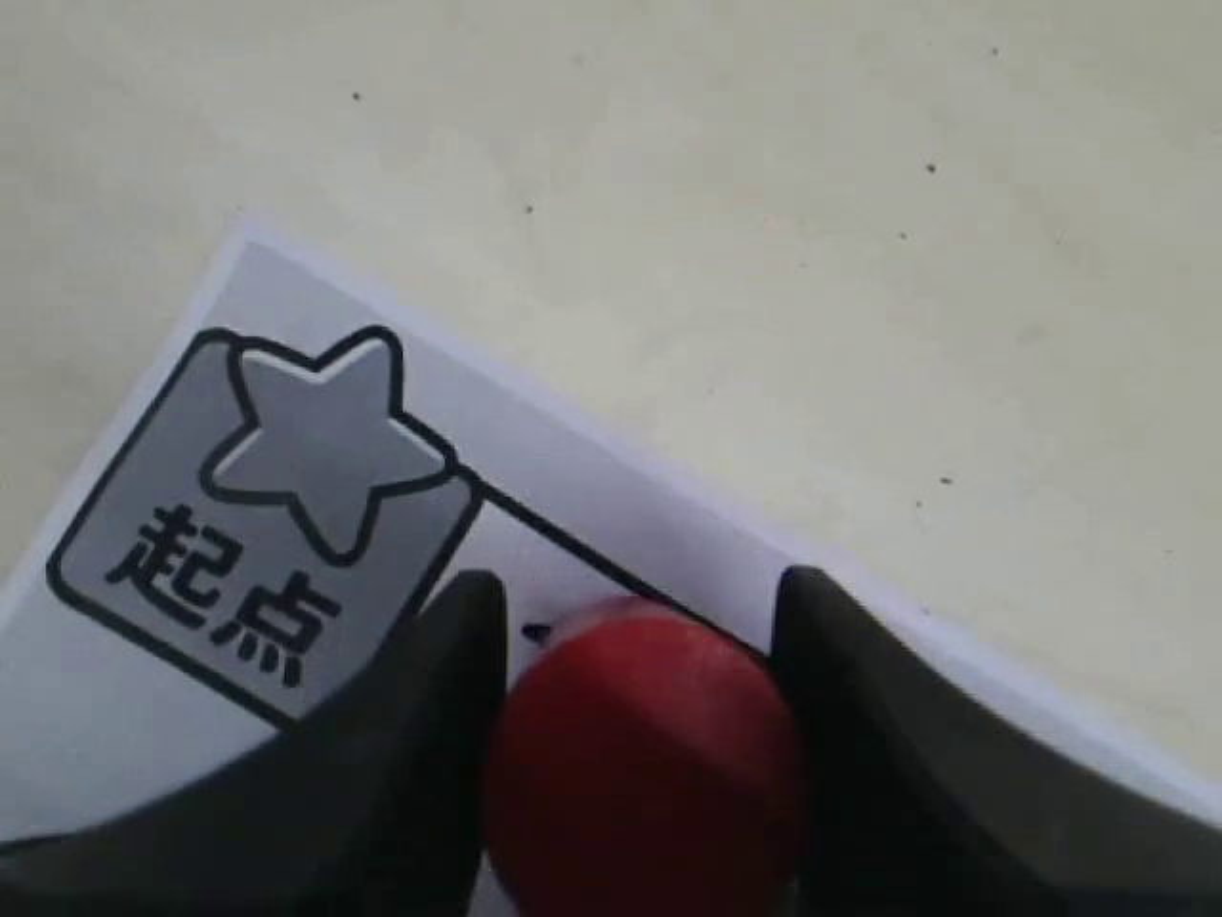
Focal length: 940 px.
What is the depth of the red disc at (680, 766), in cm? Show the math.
Physical size ≈ 3.3 cm
Edges: (489, 766), (802, 766)
Size in the image = 802 − 489 = 313 px
Distance = focal length × physical size / size in the image = 940 × 3.3 / 313 = 9.9 cm
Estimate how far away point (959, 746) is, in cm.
7.6
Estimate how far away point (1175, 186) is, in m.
0.171
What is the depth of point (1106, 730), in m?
0.159
